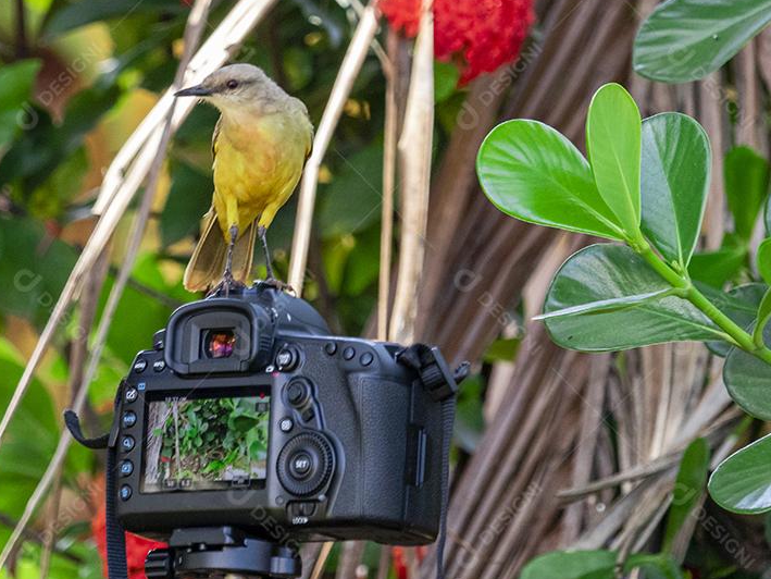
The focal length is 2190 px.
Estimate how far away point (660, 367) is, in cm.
126.4
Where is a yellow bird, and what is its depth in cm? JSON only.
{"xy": [247, 170], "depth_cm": 113.6}
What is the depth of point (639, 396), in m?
1.280
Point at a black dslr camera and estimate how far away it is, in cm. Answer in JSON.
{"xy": [281, 428], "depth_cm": 97.5}
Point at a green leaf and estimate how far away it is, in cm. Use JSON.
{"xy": [710, 25], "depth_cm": 102.2}
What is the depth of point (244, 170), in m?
1.138
